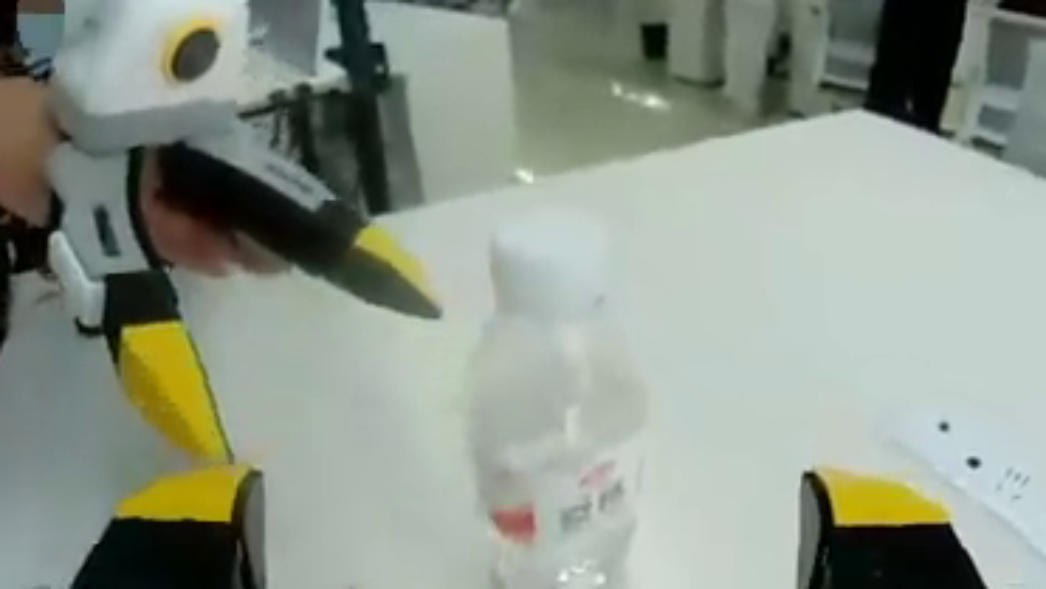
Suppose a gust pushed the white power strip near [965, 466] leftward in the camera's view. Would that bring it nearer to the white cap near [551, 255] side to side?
Yes
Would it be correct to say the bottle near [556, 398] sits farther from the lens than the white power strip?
No
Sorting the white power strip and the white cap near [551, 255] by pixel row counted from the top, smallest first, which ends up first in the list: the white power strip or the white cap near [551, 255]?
The white cap
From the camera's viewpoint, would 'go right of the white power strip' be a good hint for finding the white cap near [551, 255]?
No
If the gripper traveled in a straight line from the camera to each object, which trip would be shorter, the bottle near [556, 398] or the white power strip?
The bottle
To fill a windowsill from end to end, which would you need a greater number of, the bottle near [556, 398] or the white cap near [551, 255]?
The white cap
